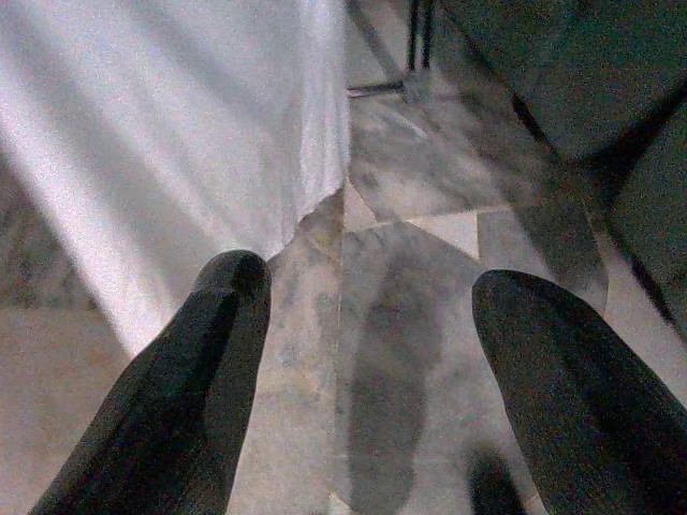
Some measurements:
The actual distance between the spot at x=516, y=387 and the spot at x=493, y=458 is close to 633 mm.
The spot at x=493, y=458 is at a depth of 628 mm.
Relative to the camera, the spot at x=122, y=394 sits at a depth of 59 mm.
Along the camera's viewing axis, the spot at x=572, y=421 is 64 mm out.
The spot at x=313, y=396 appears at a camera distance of 646 mm.
